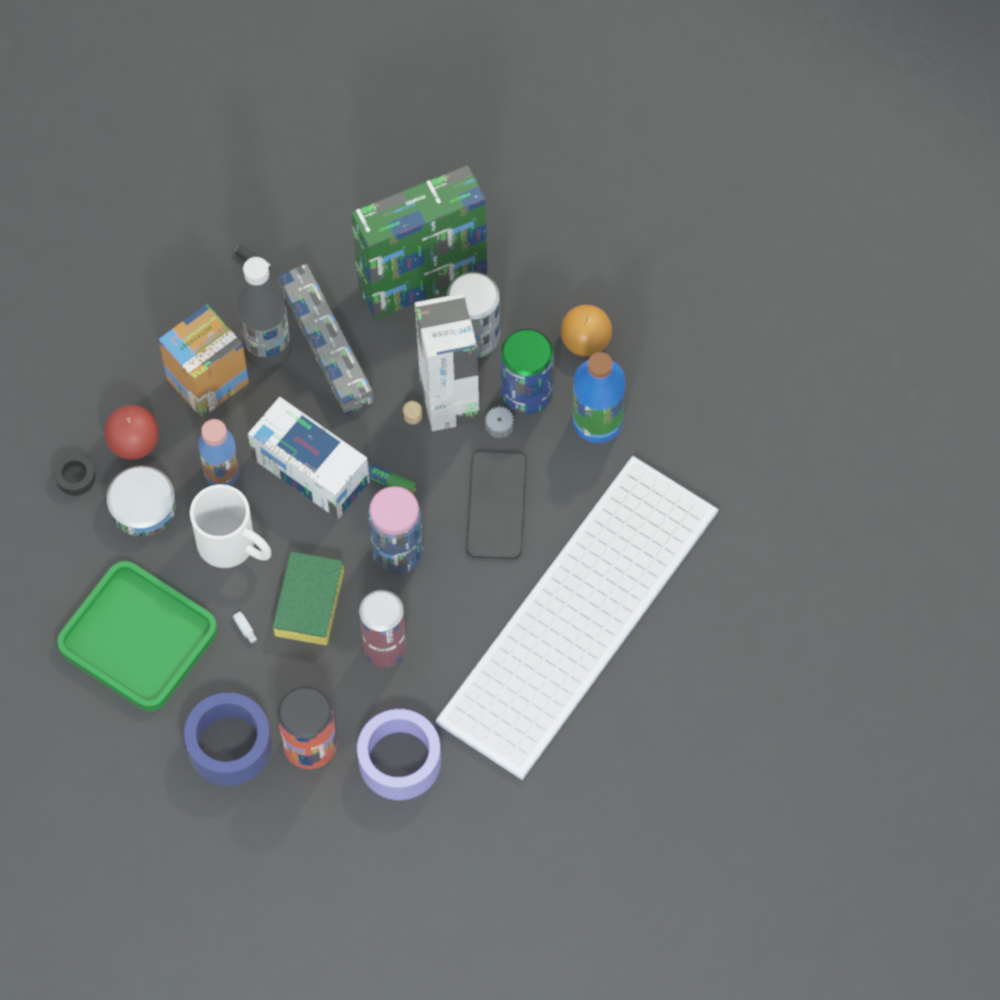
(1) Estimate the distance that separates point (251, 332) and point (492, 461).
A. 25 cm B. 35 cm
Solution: B
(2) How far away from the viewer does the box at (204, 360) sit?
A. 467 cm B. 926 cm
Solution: A
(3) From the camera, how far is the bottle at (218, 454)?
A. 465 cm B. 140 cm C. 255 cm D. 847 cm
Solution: A
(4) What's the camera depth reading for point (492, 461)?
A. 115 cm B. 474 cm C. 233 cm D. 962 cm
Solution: B
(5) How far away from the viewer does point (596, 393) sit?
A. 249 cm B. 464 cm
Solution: B
